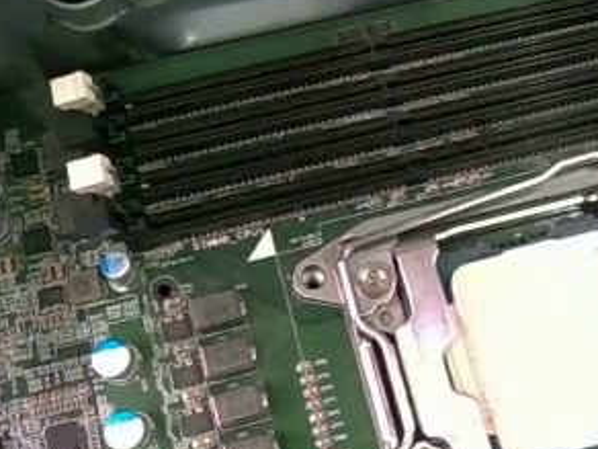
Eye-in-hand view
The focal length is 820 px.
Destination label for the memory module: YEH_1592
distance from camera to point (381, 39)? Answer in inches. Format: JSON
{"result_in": 7.7}
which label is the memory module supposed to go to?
YEH_1592
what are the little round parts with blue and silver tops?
capacitors
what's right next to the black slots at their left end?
Two white plastic clips sit at the left end of the black slots.
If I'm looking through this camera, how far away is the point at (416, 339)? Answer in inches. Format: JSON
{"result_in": 6.7}
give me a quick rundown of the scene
It's a close-up of a green circuit board with long black slots running across the top. A processor in a metal socket frame sits at the lower right, and small components including blue-and-silver capacitors fill the left side. No gripper is visible.
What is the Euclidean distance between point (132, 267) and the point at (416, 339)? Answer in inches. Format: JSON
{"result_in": 2.5}
